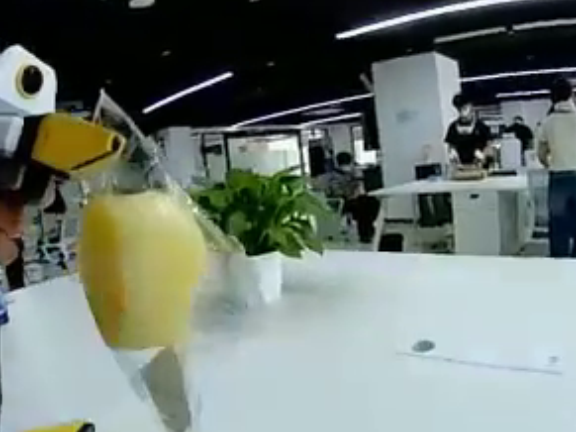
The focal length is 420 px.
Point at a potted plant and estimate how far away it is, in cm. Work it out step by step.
Position in the image: (268, 213)
Opposite edges: (238, 242), (323, 203)
Apparent span = √((323 - 238)² + (242 - 203)²) = 94 px
Real span ≈ 20.8 cm
Depth = focal length × real span / apparent span = 420 × 20.8 / 94 = 92.9 cm
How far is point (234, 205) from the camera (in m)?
0.86
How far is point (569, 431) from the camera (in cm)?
38.7
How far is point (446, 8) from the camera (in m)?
3.57
